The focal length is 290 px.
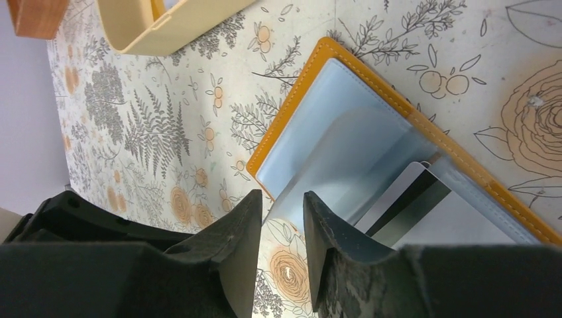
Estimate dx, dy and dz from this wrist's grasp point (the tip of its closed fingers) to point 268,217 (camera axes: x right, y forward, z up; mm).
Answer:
(-10, 55, -21)

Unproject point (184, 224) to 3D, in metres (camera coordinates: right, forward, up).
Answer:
(-0.103, 0.296, -0.064)

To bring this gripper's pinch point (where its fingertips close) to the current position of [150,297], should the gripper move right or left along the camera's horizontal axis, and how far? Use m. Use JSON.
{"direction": "left", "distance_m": 0.016}

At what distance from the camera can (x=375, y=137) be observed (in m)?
0.133

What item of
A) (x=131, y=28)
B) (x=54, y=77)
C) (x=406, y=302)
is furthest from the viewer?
(x=54, y=77)

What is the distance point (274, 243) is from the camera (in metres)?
0.208

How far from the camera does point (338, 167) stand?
0.487 feet

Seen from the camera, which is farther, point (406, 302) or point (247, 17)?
point (247, 17)

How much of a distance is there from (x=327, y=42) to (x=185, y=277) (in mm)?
136

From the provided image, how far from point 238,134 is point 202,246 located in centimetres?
14.3

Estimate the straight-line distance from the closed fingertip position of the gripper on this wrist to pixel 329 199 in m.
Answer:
0.027

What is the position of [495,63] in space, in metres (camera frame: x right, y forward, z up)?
(0.080, 0.107, 0.037)

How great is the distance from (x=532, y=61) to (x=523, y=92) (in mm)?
11

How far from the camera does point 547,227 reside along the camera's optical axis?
10.5 cm

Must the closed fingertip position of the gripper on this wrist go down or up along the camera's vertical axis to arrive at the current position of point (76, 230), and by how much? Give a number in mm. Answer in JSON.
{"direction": "down", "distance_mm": 25}

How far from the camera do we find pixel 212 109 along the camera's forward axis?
22.8 cm

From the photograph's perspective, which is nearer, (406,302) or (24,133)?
(406,302)

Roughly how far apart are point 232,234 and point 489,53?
0.115 metres

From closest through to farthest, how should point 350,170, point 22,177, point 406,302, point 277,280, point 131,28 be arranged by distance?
1. point 406,302
2. point 350,170
3. point 277,280
4. point 131,28
5. point 22,177

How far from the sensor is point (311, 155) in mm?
160

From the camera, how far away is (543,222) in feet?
0.348

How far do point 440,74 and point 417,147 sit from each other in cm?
3.2

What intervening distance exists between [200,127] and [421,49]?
0.179 meters

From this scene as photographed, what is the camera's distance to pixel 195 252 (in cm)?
7.0

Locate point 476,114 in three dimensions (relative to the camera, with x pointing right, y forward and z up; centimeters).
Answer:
(7.8, 11.4, 1.9)

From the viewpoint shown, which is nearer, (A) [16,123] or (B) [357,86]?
(B) [357,86]

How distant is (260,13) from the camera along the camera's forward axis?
0.585 feet
